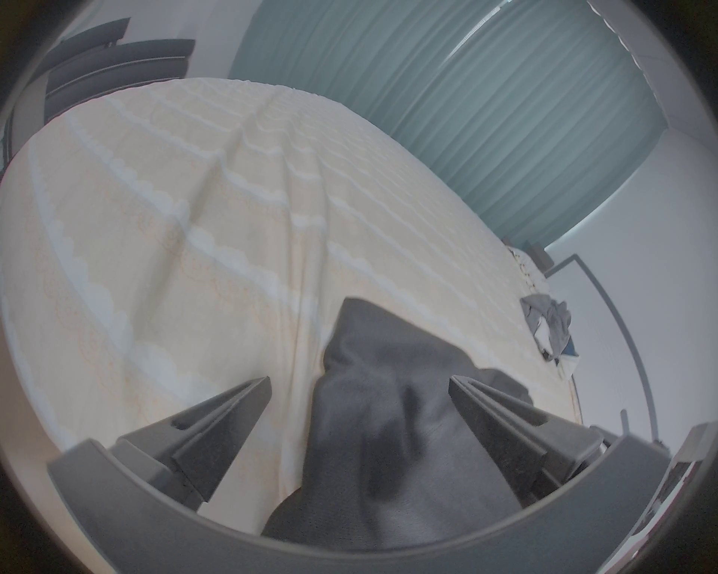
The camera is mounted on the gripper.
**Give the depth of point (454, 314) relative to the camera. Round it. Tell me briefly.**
9 inches or so.

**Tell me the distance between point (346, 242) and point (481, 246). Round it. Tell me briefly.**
They're about 24 inches apart.

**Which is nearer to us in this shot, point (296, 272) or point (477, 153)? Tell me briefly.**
That would be point (296, 272).

